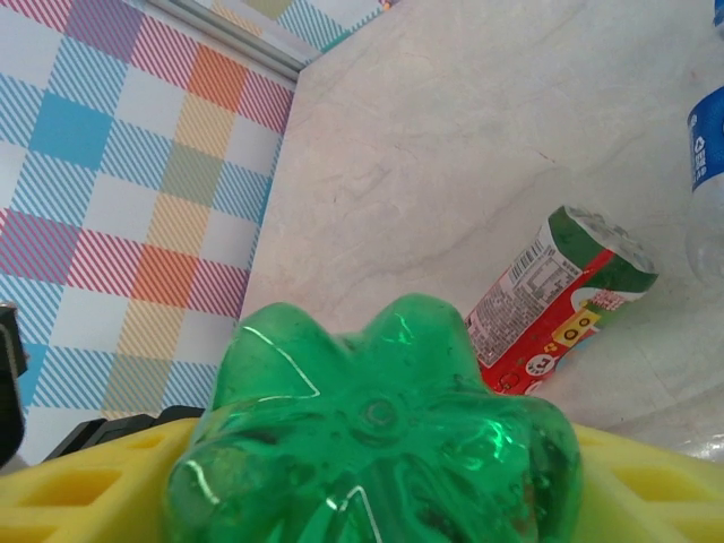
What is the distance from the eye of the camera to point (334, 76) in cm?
66.1

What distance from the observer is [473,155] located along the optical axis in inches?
15.45

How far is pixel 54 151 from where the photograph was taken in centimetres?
62.4

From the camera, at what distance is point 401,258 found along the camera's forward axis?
0.438 meters

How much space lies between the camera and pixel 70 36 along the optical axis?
2.069 feet

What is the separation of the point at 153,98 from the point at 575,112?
63.0cm

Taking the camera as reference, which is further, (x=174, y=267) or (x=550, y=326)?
(x=174, y=267)

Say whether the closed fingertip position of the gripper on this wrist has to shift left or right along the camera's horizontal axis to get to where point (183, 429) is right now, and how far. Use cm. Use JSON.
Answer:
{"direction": "left", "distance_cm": 3.4}

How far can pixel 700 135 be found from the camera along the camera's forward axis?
8.04 inches

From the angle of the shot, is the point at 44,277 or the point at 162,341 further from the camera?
the point at 162,341

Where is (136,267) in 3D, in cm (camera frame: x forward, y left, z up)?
(68.9, 34.3, 0.9)

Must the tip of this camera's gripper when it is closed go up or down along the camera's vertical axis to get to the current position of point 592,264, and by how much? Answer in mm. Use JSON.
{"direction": "up", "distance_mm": 39}

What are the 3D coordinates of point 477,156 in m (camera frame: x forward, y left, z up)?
(0.388, -0.106, 0.102)

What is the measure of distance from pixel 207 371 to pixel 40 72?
0.506m

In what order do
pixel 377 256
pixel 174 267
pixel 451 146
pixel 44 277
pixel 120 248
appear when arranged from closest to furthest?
pixel 451 146, pixel 377 256, pixel 44 277, pixel 120 248, pixel 174 267

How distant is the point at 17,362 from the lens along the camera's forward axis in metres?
0.118

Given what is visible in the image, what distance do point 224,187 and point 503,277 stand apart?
0.614 meters

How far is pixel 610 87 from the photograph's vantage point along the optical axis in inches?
11.93

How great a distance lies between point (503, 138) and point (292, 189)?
1.268ft

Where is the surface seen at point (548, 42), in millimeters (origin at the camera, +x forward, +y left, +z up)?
(355, -154, 186)

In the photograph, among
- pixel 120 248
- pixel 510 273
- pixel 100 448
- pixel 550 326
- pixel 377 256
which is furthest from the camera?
pixel 120 248

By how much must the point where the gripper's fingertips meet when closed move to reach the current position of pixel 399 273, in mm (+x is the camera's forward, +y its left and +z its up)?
(342, -41, 35)

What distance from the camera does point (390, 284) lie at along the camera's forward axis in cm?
44.2

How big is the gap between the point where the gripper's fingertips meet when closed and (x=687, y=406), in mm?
218

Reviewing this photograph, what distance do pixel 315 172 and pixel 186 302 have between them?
31.1 cm

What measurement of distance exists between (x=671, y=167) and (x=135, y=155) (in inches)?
27.11

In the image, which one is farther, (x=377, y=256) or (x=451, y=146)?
(x=377, y=256)
